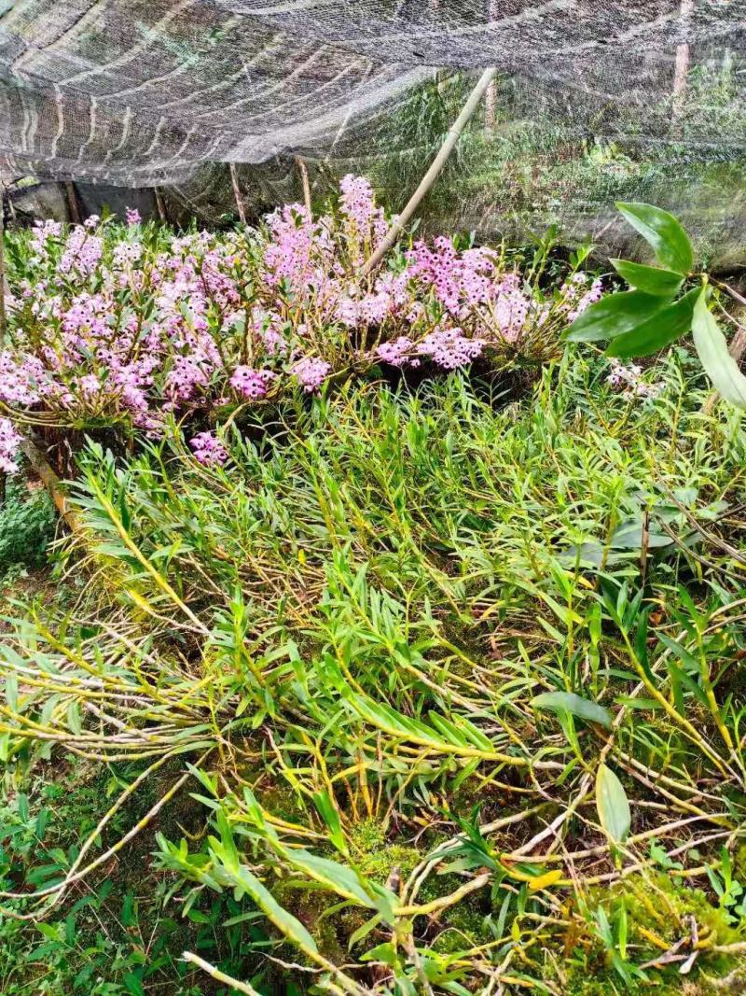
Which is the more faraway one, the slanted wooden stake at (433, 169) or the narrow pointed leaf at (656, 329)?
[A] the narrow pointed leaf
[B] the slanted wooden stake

[B] the slanted wooden stake

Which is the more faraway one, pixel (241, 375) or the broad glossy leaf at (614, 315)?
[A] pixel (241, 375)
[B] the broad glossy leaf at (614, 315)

[A] pixel (241, 375)

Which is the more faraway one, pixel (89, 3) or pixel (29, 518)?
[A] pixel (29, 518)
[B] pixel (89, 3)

[A] pixel (29, 518)

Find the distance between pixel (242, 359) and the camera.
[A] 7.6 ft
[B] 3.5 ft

[A] 7.6 ft

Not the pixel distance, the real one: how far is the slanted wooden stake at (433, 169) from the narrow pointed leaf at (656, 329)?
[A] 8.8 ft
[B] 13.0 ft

[A] 8.8 ft

